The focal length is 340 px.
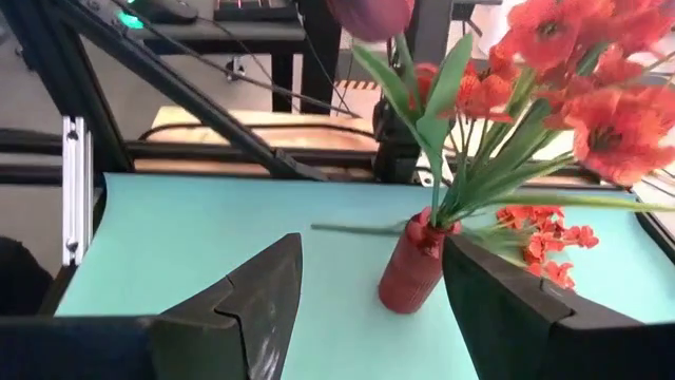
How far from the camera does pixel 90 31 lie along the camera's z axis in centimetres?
29.0

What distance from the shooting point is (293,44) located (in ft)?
2.179

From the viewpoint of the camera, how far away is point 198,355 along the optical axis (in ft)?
0.147

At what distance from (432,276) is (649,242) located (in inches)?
15.04

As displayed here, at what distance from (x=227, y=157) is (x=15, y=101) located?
204.4 cm

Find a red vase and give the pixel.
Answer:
(415, 268)

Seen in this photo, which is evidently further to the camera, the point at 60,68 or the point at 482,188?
the point at 60,68

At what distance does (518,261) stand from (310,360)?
27.1 centimetres

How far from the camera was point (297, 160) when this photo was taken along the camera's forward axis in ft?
1.582

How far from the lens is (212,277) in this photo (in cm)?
36.6

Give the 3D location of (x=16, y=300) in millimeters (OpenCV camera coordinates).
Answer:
(-317, 105, 328)

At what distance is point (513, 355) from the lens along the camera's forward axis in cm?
6.9

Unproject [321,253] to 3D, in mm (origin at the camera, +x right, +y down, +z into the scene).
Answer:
(-25, 73, 402)

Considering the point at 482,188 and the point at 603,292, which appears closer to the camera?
the point at 482,188

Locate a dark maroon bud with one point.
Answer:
(368, 16)

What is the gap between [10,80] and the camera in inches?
73.02

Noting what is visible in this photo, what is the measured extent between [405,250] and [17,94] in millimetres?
2381

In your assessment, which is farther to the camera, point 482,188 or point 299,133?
point 299,133

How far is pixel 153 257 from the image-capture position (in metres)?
0.371
